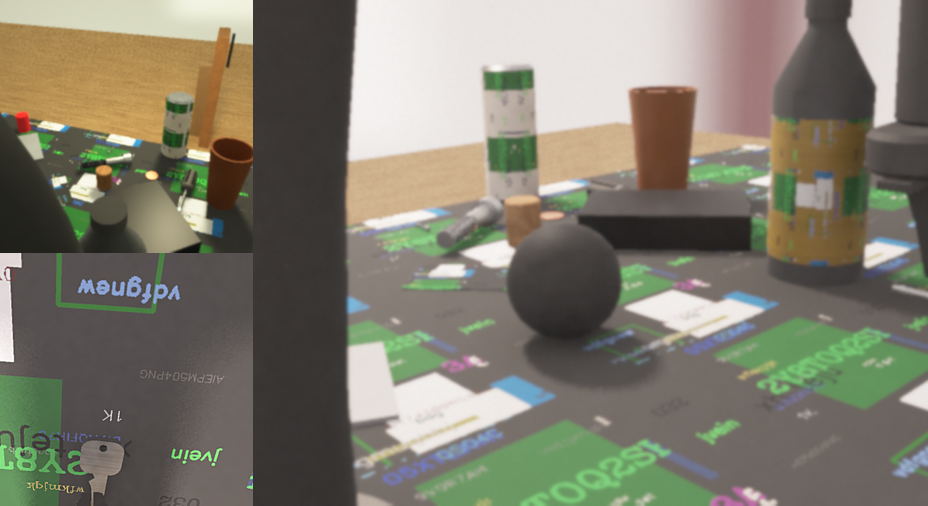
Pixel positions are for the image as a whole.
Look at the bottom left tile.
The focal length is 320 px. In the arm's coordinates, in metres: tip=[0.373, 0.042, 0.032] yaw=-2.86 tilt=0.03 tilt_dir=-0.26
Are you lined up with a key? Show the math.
Key: pixel (100, 461)
Spot straight below the gripper: (93, 474)
Error right in the picture ~ 0.004 m
Error up in the picture ~ 0.011 m
Picture right, in the arm's axes = (cos(yaw), sin(yaw)) = (cos(-2.86), sin(-2.86)) = (-0.961, -0.278)
Picture up, in the arm's axes = (-sin(yaw), cos(yaw)) = (0.278, -0.961)
Move = error right * picture right + error up * picture up = 0.004 * (-0.961, -0.278) + 0.011 * (0.278, -0.961) = (-0.001, -0.012) m
Target = tip + move = (0.373, 0.042) + (-0.001, -0.012) = (0.372, 0.030) m
Distance to move = sqrt((-0.001)**2 + (-0.012)**2) = 0.012 m
Lined up (within 0.02 m)? 0.012 < 0.02, so yes
